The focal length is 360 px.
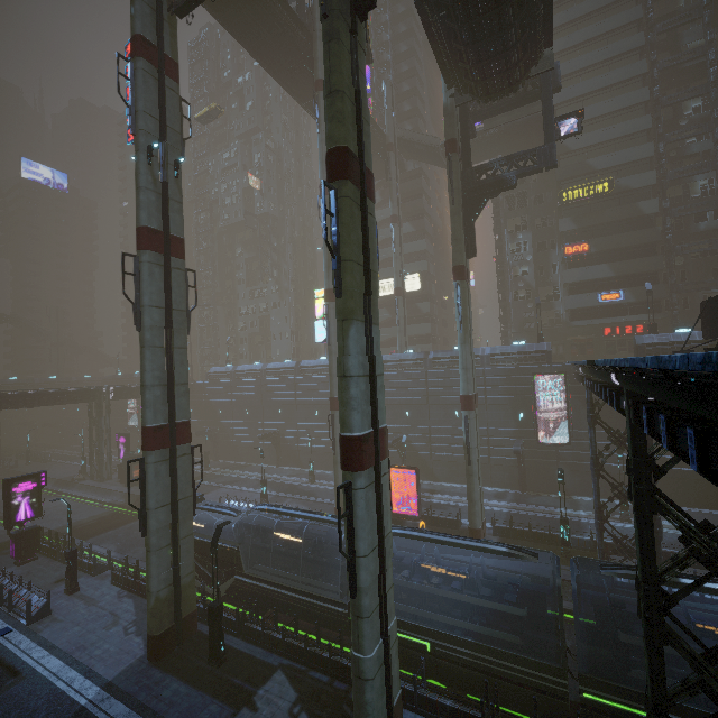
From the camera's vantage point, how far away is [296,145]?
73312 mm

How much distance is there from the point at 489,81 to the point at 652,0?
37957mm

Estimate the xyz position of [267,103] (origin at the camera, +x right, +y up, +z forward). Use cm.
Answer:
(-1764, 4923, 6925)

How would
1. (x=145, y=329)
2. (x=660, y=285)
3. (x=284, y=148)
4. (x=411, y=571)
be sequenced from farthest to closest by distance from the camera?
(x=284, y=148), (x=660, y=285), (x=145, y=329), (x=411, y=571)

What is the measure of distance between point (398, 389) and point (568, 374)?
16663mm

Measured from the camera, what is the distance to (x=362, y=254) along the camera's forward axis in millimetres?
11906

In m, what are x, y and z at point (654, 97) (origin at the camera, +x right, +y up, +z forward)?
(31.45, 27.86, 38.19)

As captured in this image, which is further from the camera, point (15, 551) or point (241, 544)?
point (15, 551)

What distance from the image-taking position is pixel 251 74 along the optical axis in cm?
6938

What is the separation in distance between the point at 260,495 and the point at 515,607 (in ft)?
85.4

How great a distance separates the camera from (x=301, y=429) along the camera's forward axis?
154 feet

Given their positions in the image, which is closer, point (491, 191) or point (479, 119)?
point (491, 191)

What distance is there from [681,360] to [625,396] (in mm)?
7963

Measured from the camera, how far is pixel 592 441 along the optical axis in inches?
805

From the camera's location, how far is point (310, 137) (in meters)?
78.8

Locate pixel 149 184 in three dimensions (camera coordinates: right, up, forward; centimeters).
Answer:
(-964, 804, 1655)

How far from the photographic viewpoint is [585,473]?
32156mm

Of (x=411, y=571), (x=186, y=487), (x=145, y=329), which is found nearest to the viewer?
(x=411, y=571)

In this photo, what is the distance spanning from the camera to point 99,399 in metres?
45.3

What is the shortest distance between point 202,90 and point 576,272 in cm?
8067

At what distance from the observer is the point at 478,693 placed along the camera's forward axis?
13242mm

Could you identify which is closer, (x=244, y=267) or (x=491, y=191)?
(x=491, y=191)

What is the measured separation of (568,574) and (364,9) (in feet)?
91.6
